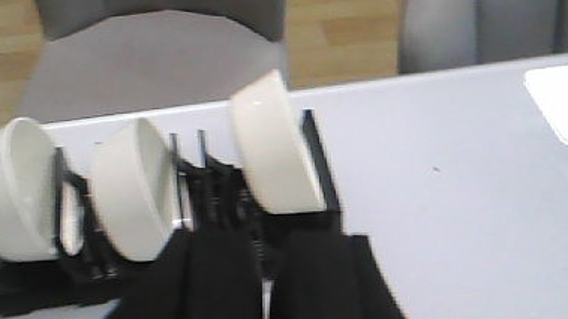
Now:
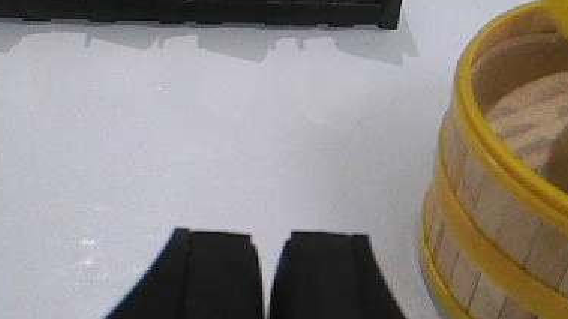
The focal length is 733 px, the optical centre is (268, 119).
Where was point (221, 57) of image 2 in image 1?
out of view
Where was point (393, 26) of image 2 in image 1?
hidden
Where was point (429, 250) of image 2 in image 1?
out of view
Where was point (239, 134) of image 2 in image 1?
out of view
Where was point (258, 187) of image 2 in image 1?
out of view
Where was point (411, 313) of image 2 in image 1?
out of view
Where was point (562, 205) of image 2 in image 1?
out of view
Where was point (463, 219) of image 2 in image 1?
out of view
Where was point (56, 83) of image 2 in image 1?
out of view
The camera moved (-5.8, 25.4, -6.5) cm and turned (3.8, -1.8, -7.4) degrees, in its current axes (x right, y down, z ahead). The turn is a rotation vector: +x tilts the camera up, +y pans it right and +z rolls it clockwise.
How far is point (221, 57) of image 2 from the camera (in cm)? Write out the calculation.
Match in image 1: out of view, so can't triangulate
Depth by eye: about 62.2 cm
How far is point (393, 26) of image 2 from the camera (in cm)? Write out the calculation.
Match in image 1: hidden, so can't triangulate
Depth by eye: about 66.8 cm
